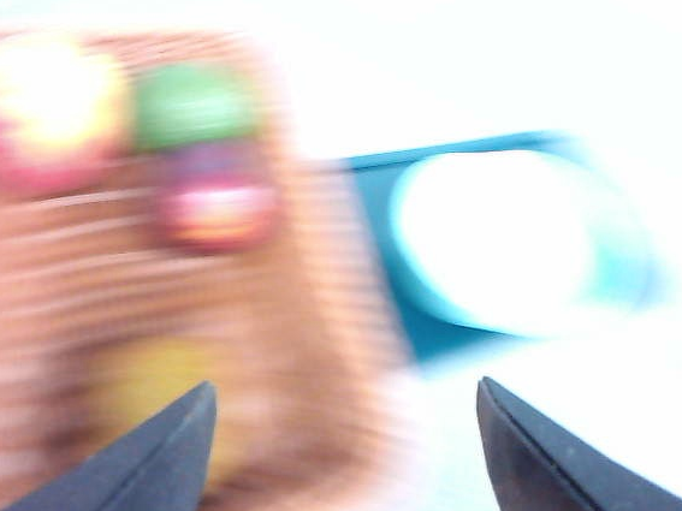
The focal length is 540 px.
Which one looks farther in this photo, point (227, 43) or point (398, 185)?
point (398, 185)

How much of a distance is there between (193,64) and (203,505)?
23.2cm

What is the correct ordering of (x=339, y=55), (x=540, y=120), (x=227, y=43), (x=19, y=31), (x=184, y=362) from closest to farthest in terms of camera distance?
(x=184, y=362), (x=19, y=31), (x=227, y=43), (x=339, y=55), (x=540, y=120)

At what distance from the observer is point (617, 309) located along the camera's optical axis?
403mm

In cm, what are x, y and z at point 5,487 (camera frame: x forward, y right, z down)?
(24.0, -14.7, 10.2)

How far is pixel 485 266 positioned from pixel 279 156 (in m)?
0.154

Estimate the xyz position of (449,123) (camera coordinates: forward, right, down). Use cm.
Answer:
(44.7, 8.8, -10.8)

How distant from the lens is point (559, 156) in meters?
0.461

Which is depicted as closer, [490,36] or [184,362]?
[184,362]

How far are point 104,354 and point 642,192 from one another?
438 millimetres

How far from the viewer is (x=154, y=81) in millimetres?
304

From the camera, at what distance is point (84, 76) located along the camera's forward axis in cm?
27.7

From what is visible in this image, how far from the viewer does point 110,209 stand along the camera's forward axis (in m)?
0.316

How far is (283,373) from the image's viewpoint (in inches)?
11.64

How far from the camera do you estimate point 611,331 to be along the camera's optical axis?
392 millimetres

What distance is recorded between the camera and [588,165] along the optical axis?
46.8 centimetres

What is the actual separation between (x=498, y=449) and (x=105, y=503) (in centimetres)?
7.0

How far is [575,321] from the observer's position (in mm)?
387

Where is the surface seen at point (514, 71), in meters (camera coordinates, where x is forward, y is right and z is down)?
(0.500, 0.158, -0.168)

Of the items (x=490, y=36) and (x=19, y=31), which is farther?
(x=490, y=36)

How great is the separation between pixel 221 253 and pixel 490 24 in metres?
0.375

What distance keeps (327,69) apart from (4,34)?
227 mm

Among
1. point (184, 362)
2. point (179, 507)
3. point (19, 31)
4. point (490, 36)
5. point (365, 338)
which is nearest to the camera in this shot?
point (179, 507)
